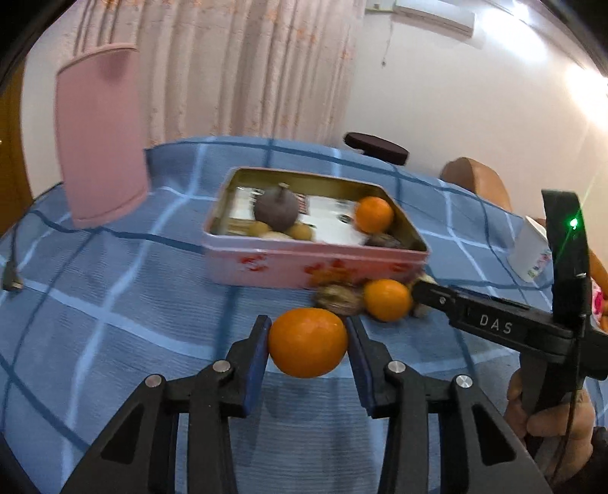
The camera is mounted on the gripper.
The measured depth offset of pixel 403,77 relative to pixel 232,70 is 815 millimeters.
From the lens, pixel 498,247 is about 354 millimeters away.
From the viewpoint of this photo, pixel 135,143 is 215 millimeters away.
